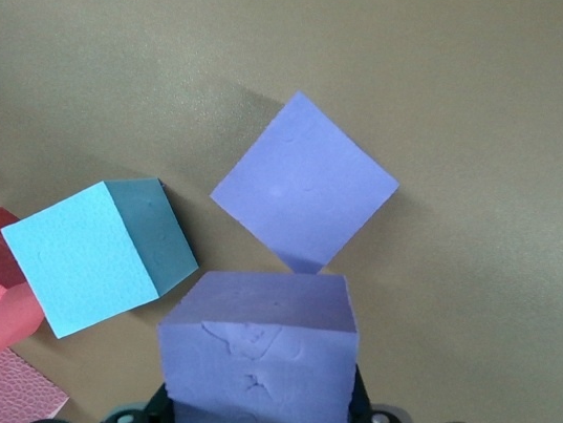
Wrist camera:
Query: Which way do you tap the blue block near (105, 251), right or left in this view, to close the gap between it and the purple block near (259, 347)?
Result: right
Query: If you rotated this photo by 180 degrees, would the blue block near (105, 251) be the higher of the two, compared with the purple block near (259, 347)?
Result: no
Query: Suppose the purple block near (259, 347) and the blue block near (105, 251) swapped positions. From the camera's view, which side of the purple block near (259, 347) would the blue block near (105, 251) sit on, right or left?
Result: right
